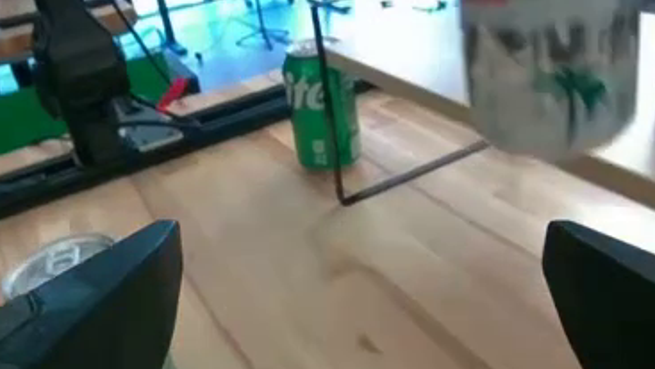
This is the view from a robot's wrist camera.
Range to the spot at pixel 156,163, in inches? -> 25.3 in.
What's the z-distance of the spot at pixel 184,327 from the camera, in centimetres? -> 41.0 cm.
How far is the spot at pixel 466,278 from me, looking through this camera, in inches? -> 16.2 in.
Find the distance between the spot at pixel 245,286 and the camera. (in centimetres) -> 44.0 cm.
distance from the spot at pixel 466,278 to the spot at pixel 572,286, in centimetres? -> 32.1 cm.
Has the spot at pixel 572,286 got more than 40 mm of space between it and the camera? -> Yep.
